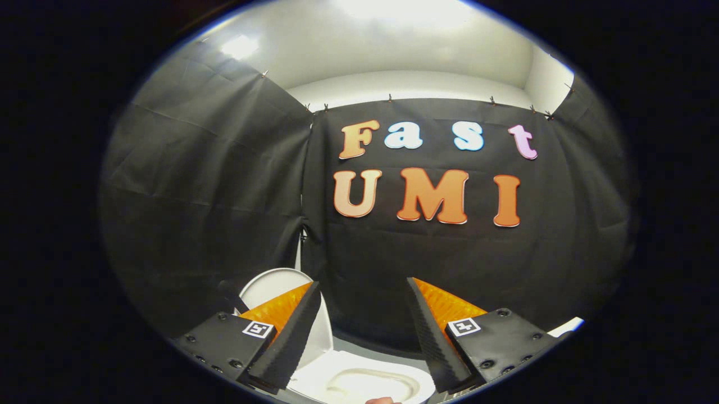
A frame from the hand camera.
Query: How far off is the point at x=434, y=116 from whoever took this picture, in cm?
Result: About 102.9 cm.
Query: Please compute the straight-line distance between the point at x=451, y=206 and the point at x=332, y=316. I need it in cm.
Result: 126.6 cm
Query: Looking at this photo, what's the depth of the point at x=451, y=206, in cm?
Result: Somewhere near 90.0 cm.
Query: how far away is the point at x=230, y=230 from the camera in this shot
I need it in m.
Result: 0.791 m.
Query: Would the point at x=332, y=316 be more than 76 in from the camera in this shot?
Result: no
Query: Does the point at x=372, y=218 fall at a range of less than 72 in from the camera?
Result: yes
